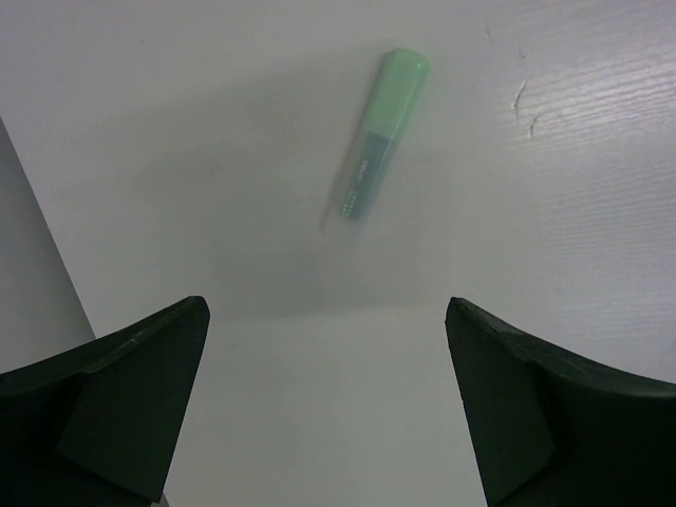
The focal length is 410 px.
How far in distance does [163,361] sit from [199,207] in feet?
0.633

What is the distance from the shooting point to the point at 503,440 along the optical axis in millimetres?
98

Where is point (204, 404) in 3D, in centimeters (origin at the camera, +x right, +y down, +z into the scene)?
(-11.6, 12.3, 34.8)

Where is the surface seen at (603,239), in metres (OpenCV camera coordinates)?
(0.152, -0.012, 0.237)

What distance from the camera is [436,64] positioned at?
0.228m

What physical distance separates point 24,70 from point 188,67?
127mm

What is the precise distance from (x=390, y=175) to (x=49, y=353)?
37.6cm

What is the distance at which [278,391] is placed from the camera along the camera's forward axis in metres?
0.325

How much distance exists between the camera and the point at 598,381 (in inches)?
2.80

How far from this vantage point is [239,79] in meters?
0.254

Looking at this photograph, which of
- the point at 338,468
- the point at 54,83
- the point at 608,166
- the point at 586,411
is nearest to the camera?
the point at 586,411

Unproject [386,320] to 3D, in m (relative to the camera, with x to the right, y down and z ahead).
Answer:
(0.031, 0.042, 0.285)

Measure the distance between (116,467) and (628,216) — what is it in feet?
0.866

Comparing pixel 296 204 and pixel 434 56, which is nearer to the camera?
pixel 434 56

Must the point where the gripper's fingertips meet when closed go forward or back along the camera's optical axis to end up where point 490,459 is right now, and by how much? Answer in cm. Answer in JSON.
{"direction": "back", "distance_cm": 4.2}

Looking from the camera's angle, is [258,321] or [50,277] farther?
[50,277]

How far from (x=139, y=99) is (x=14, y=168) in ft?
0.566

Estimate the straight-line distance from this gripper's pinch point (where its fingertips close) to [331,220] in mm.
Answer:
128

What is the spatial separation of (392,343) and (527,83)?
181 millimetres

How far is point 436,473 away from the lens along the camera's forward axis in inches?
12.48

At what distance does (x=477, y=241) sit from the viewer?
0.254 meters

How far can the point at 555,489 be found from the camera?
7.8cm

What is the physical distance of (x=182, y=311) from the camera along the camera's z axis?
12.8 cm

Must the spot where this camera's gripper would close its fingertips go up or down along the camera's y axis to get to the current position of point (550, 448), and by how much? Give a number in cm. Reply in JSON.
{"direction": "down", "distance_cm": 1.9}

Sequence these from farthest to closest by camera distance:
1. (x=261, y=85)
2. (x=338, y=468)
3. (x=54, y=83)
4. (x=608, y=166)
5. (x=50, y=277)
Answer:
(x=50, y=277) > (x=338, y=468) > (x=54, y=83) > (x=261, y=85) > (x=608, y=166)

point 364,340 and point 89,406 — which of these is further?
point 364,340

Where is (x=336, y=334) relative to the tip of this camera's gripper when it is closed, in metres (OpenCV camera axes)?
(0.003, 0.037, 0.147)
